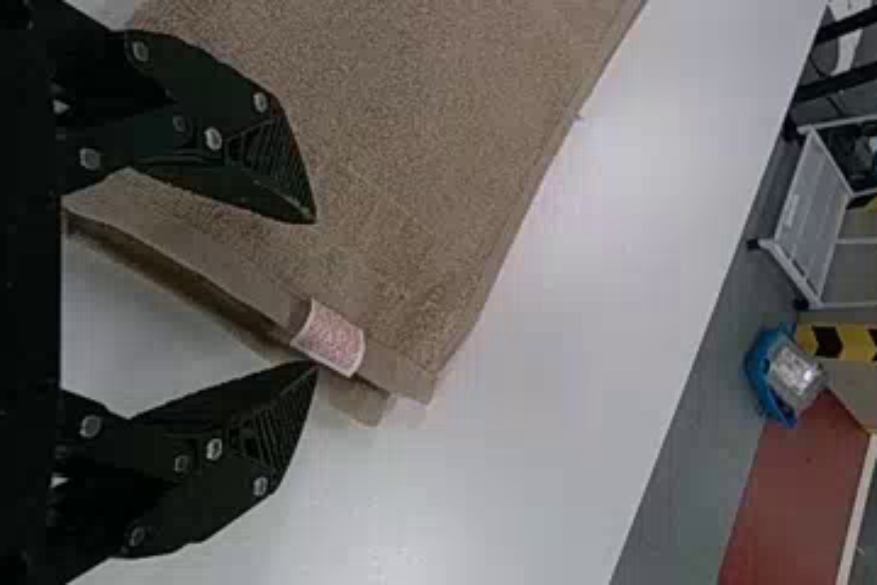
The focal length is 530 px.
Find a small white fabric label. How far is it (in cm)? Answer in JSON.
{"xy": [332, 340], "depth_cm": 20.2}
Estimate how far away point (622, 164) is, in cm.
32.4
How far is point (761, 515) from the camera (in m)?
1.86
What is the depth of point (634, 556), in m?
1.48
